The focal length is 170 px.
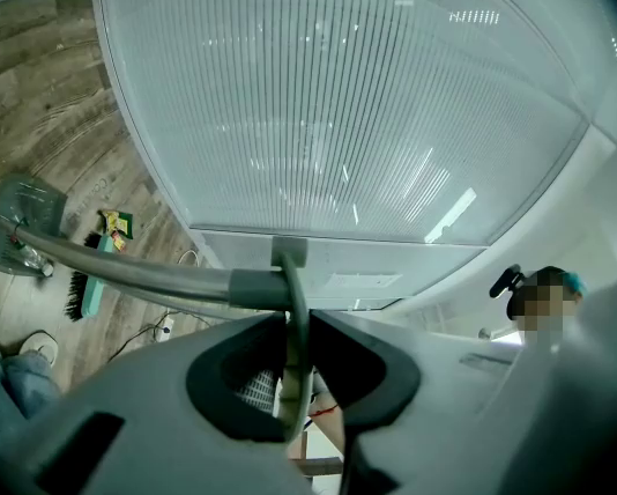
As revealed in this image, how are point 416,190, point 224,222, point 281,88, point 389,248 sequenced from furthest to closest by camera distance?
point 389,248 → point 224,222 → point 416,190 → point 281,88

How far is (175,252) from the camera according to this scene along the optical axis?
0.847 metres

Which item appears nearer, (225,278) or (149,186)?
(225,278)

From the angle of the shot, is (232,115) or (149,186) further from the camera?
(149,186)

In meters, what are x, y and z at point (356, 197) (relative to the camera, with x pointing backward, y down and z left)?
(-0.801, -0.237, -0.232)

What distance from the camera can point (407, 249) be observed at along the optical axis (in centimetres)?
121.1

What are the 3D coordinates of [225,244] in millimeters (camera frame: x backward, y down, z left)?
(-1122, -13, 568)

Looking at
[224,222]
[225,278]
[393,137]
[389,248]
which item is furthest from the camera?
[389,248]

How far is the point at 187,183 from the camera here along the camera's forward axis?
2.236ft

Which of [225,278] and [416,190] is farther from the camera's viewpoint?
[416,190]

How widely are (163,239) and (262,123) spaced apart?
0.761 m

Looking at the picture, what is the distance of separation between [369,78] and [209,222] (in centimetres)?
103.4

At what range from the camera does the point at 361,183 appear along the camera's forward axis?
2.402 ft

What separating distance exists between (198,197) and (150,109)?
18.27 inches

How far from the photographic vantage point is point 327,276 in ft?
5.317

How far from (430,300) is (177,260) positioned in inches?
139.08

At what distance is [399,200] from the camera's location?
81.8 centimetres

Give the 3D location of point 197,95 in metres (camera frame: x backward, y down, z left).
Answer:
(-0.374, -0.492, 0.355)

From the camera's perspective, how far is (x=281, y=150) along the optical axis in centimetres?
59.1

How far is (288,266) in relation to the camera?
4.03 inches

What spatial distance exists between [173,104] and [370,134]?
2.337 ft

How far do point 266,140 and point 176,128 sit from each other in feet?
1.181

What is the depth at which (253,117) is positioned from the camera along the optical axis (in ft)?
1.553
